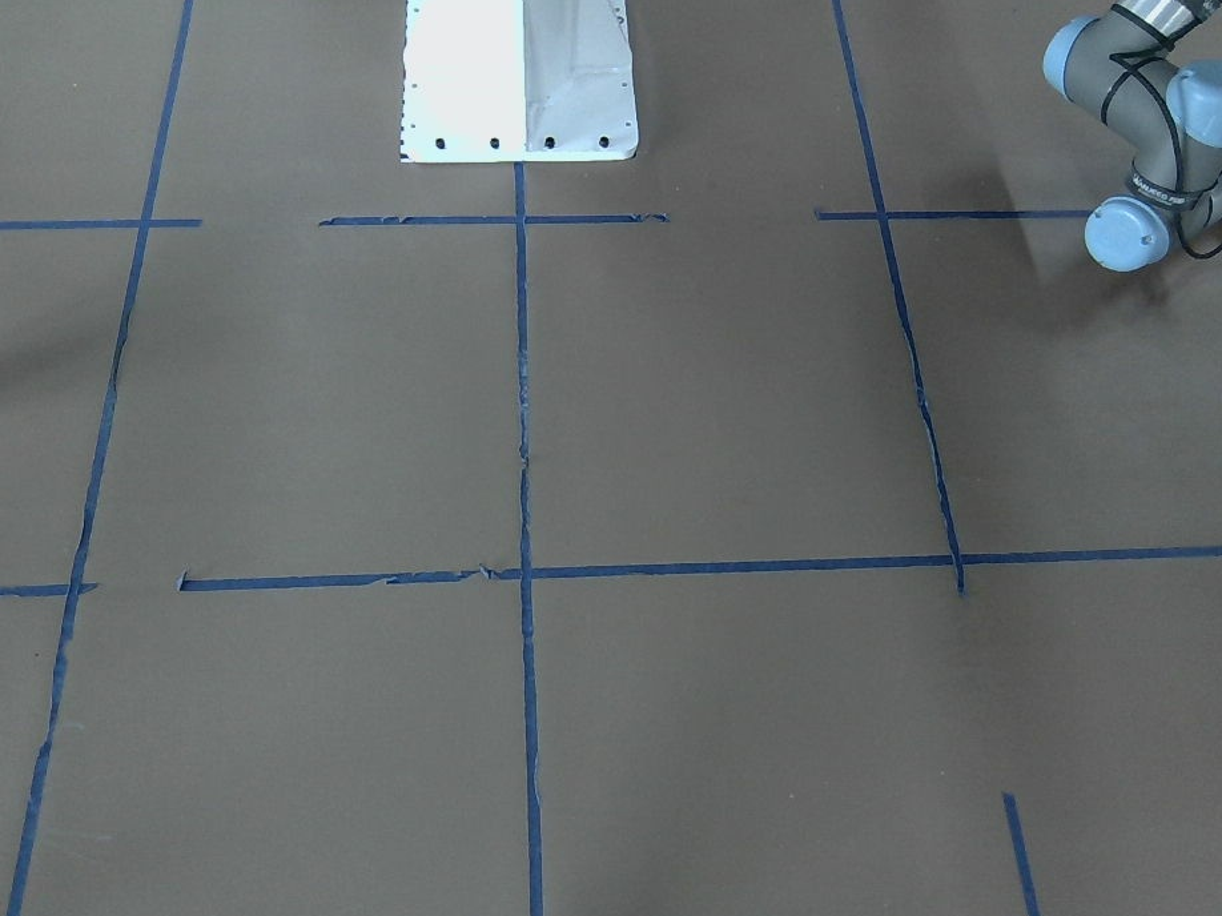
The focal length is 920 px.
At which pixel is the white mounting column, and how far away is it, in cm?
(497, 69), 99.7 cm
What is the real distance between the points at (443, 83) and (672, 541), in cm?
60.1
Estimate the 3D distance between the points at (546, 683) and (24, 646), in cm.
44.8
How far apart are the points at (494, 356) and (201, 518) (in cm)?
31.6
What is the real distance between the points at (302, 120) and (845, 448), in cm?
70.3
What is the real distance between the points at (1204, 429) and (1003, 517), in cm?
24.6
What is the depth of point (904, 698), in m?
0.81
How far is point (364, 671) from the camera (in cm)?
79.1
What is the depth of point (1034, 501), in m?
0.89
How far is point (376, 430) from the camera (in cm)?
88.7
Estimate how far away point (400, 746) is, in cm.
77.5
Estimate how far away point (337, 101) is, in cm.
106.0
